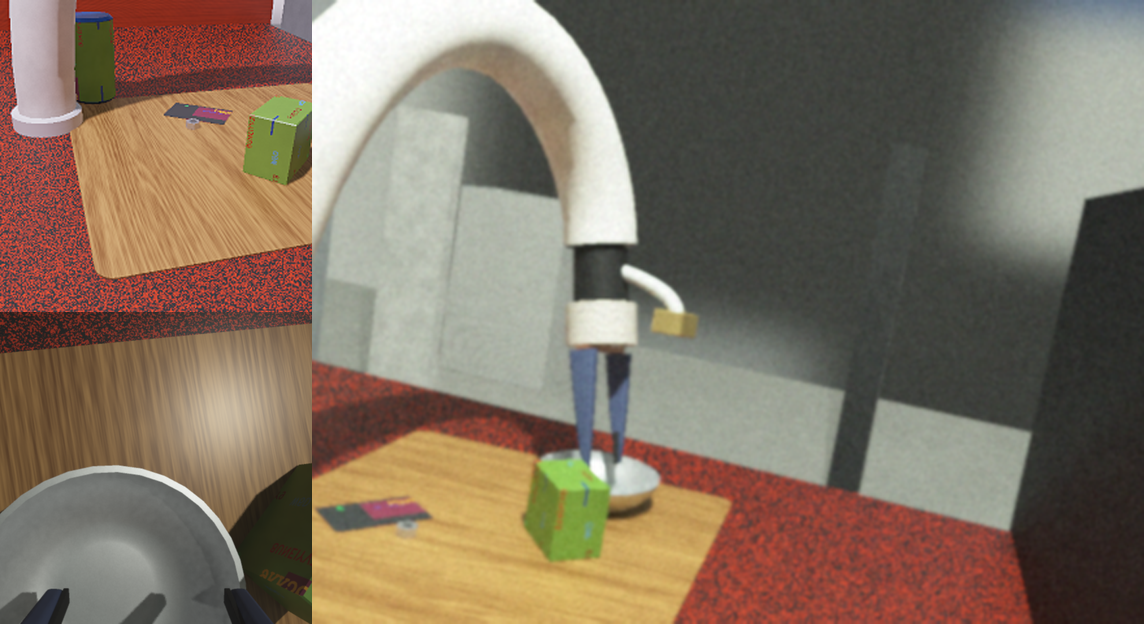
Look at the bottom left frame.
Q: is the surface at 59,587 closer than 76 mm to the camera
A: no
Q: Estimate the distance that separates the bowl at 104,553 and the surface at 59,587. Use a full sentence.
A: The vector from the bowl at 104,553 to the surface at 59,587 has a length of 27 mm.
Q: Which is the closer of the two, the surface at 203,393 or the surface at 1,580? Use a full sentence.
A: Between the surface at 203,393 and the surface at 1,580, the lens is nearest to the surface at 1,580.
